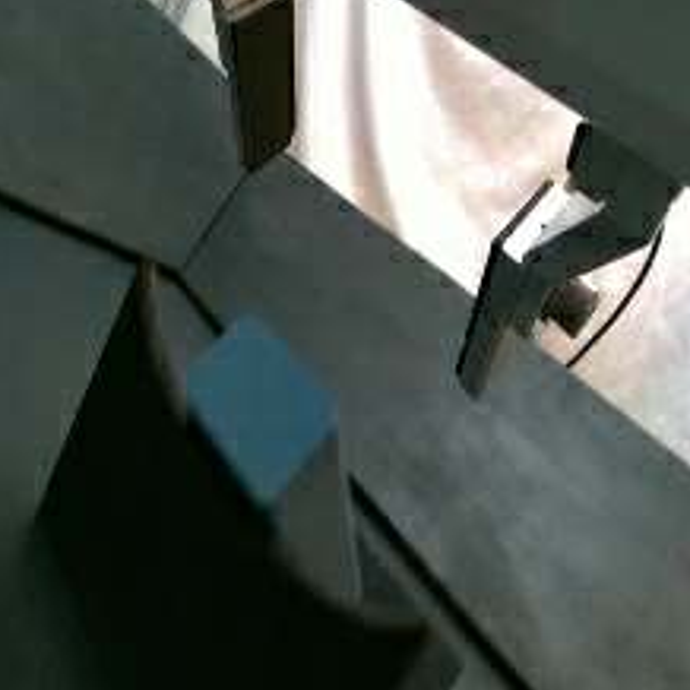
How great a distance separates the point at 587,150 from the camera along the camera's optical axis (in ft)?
0.29

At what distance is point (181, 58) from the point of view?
512mm

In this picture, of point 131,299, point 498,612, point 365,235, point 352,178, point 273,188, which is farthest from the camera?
point 352,178

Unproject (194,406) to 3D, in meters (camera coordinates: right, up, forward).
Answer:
(-0.040, -0.012, 0.130)

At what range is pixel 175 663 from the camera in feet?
0.42

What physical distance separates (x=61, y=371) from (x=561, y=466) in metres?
0.33

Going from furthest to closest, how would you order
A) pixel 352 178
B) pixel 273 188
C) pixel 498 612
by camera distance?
pixel 352 178 > pixel 273 188 > pixel 498 612

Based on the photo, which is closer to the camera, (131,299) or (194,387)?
(194,387)

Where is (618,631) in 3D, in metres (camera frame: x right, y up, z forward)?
(0.168, -0.132, 0.307)

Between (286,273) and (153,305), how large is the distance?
0.33m

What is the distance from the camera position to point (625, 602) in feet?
1.04

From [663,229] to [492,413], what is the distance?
24.3 centimetres

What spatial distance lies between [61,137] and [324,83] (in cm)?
42.0

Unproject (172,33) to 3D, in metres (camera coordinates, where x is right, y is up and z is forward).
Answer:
(-0.179, 0.244, 0.506)

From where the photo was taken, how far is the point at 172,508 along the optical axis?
0.444 ft

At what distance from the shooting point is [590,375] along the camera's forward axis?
0.50 meters

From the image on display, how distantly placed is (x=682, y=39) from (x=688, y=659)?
0.34 metres

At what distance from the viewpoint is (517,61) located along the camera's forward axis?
0.07 metres

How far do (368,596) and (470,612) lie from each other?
13.5cm

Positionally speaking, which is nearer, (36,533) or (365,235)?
(36,533)

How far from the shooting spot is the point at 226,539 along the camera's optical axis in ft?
0.41

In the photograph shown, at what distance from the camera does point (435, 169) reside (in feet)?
2.11

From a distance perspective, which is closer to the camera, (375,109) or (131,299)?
(131,299)
